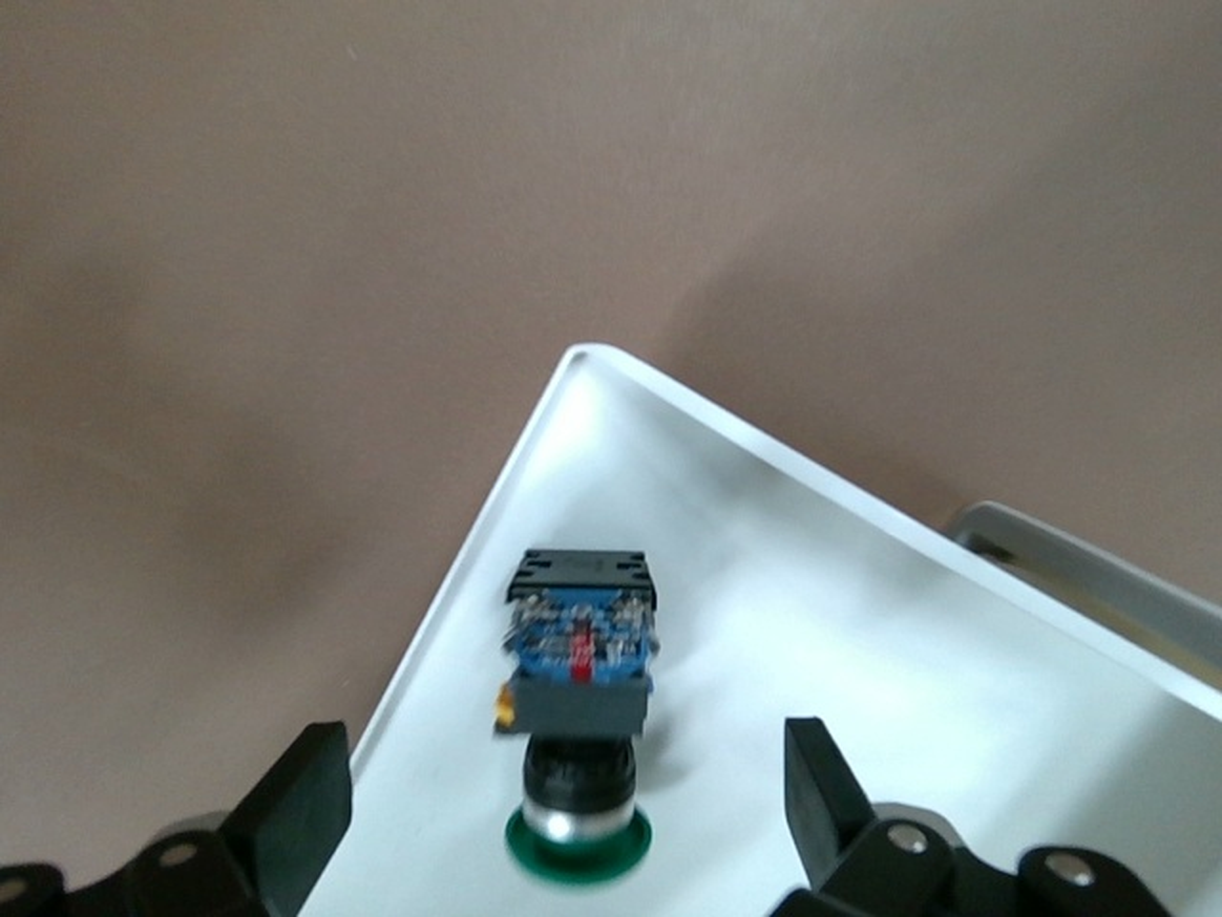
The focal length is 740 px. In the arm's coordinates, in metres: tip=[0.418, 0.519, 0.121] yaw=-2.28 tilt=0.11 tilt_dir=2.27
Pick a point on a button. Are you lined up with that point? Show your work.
Button: at (577, 717)
Where the gripper would land: (572, 682)
Gap right in the picture ≈ 0.001 m
Gap up in the picture ≈ -0.010 m
Picture right, in the arm's axes = (cos(yaw), sin(yaw)) = (cos(-2.28), sin(-2.28)) = (-0.651, -0.759)
Picture up, in the arm's axes = (-sin(yaw), cos(yaw)) = (0.759, -0.651)
Move = gap right * picture right + gap up * picture up = 0.001 * (-0.651, -0.759) + (-0.010) * (0.759, -0.651) = (-0.008, 0.006) m
New position = tip + move = (0.418, 0.519) + (-0.008, 0.006) = (0.410, 0.525) m
Length of the move = sqrt((-0.008)^2 + 0.006^2) = 0.010 m
Lined up (within 0.02 m)? 0.010 < 0.02, so yes
